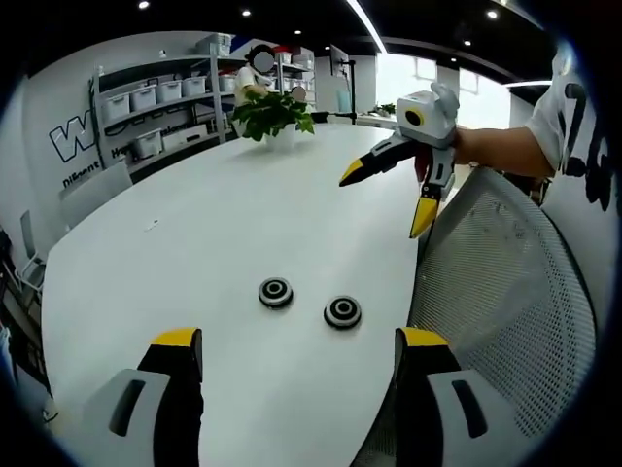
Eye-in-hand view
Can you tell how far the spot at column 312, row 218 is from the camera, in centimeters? Close to 41.7 cm.
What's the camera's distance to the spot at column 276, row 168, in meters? 0.675 m, roughly.
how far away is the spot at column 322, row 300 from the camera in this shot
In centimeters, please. Somewhere near 26.2 cm.
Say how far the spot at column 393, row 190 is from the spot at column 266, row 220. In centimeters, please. Roughly 34.7 cm.
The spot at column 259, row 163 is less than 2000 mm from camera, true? Yep.
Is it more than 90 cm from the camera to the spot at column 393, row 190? Nope.
